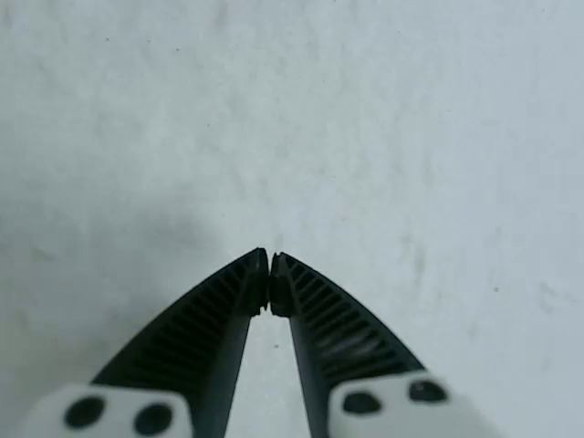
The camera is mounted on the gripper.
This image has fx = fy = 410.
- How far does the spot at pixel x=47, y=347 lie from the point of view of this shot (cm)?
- 13.4 centimeters.
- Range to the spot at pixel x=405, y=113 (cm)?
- Roughly 20.6 centimeters.
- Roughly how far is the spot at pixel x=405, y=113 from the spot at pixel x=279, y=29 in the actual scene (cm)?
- Close to 7.3 centimeters.
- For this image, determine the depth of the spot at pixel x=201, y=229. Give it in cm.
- Roughly 15.8 centimeters.
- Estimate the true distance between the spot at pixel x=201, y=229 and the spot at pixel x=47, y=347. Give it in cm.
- approx 6.3 centimeters
